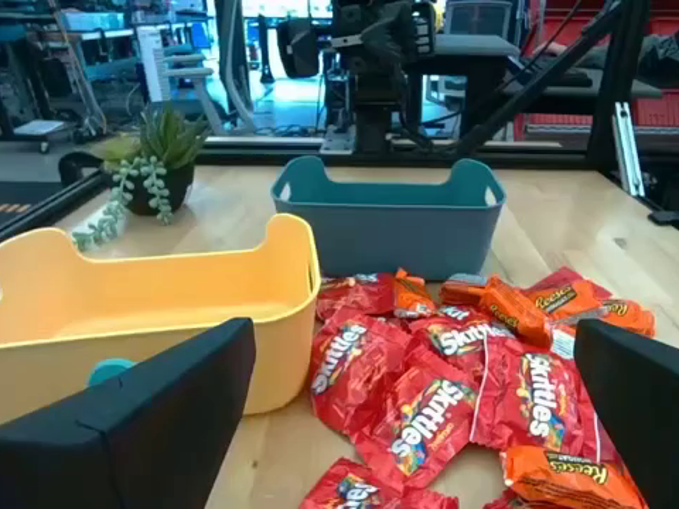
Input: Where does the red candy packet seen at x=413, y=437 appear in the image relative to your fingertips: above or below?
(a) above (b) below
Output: b
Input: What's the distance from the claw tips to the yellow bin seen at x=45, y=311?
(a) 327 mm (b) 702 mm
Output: a
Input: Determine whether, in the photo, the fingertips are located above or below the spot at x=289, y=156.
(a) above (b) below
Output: b
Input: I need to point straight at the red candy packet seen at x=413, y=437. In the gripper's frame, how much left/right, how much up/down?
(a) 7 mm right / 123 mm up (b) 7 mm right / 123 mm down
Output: b
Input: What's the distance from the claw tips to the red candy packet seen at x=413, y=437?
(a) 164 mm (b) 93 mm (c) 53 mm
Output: a
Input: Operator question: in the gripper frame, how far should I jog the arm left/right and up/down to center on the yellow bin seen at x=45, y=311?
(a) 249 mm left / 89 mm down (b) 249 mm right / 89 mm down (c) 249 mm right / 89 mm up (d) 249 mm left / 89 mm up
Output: a
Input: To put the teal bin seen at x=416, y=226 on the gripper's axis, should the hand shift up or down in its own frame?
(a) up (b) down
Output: b
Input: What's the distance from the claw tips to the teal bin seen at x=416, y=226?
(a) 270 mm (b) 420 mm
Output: a
